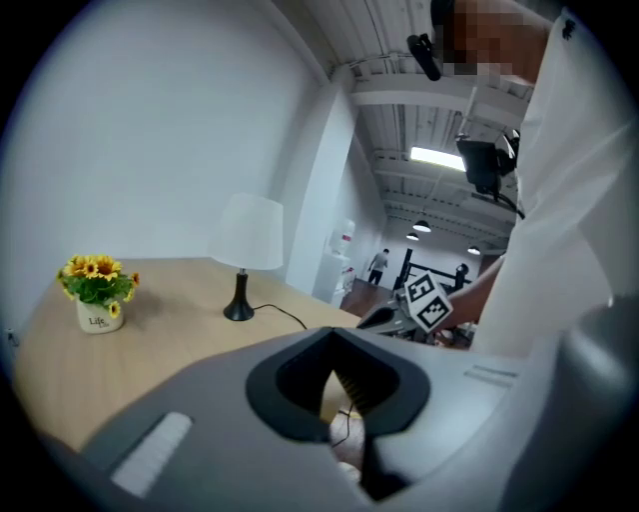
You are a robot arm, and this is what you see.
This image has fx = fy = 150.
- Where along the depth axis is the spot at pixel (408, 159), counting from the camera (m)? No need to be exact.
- I'd say 2.46 m.
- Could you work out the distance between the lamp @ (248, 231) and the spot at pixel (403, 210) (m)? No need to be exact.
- About 5.20 m, straight-line.
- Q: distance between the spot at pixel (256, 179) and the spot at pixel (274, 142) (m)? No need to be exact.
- ~0.33 m
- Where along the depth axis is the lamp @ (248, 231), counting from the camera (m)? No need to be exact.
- Somewhere near 0.32 m.
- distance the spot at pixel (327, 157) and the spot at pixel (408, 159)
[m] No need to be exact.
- Best guess: 2.33 m.
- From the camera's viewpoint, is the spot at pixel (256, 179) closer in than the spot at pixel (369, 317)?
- No.
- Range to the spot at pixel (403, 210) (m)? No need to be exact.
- Roughly 4.46 m from the viewpoint.
